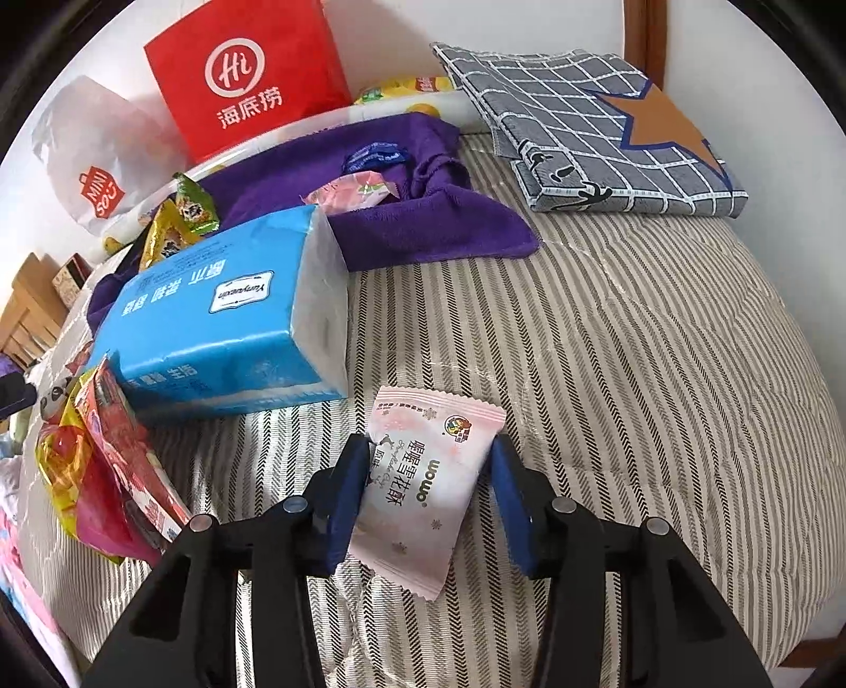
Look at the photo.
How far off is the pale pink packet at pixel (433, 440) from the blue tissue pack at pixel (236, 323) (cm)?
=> 8.1 cm
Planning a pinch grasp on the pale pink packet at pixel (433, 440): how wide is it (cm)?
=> 3.7 cm
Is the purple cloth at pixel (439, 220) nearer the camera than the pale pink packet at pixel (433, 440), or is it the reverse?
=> the pale pink packet
